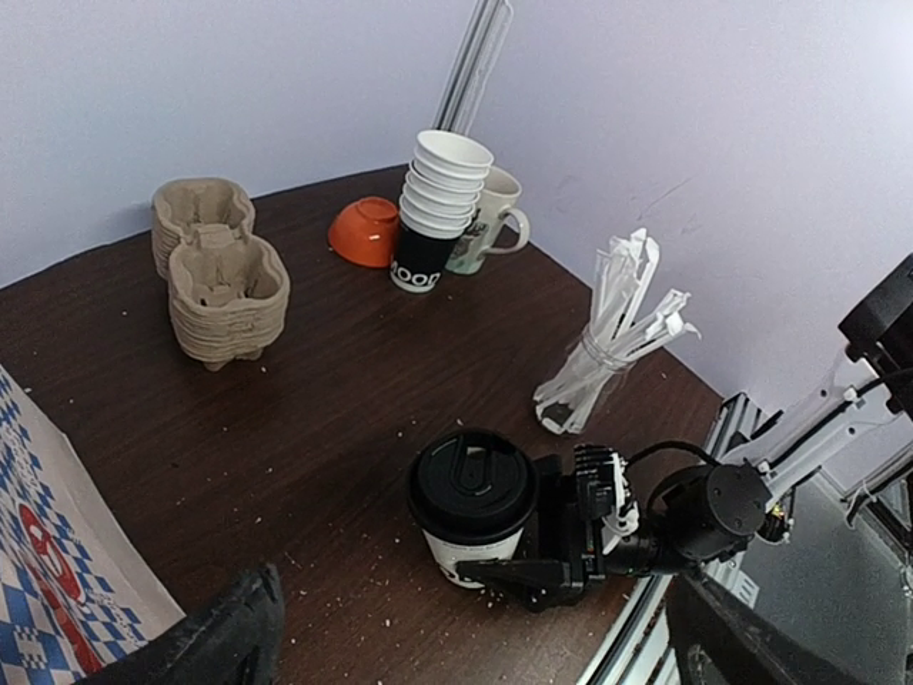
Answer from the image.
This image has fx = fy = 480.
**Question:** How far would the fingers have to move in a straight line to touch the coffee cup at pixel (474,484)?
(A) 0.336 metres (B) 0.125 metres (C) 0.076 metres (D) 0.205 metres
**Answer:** D

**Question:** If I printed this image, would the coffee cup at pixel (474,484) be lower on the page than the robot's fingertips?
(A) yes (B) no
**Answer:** B

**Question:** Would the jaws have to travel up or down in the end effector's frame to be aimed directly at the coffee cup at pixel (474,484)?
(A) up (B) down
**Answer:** B

